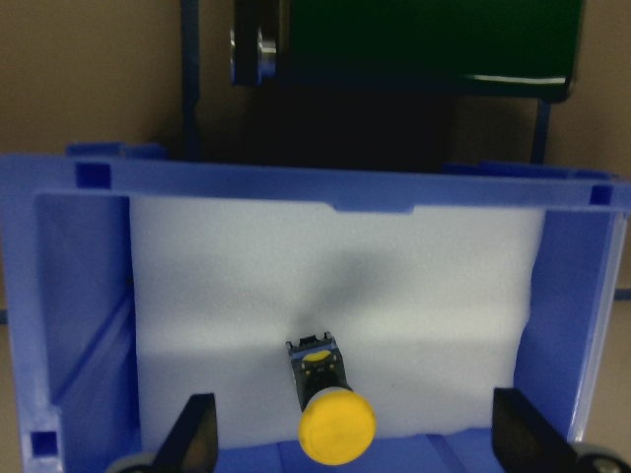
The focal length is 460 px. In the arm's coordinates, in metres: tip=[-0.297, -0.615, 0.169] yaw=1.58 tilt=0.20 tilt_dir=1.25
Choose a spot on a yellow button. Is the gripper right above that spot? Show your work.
Yellow button: at (338, 423)
Where the gripper would land: (296, 292)
Gap right in the image ≈ 0.010 m
Gap up in the image ≈ -0.049 m
Image right, in the arm's axes = (cos(yaw), sin(yaw)) = (cos(1.58), sin(1.58)) = (-0.009, 1.000)
Image up, in the arm's axes = (-sin(yaw), cos(yaw)) = (-1.000, -0.009)
Move = gap right × image right + gap up × image up = 0.010 × (-0.009, 1.000) + (-0.049) × (-1.000, -0.009) = (0.049, 0.010) m
Goal = tip + move = (-0.297, -0.615) + (0.049, 0.010) = (-0.248, -0.605) m
Length of the move = √(0.049² + 0.010²) = 0.050 m
Lined up (within 0.02 m)? 0.050 ≥ 0.02, so no
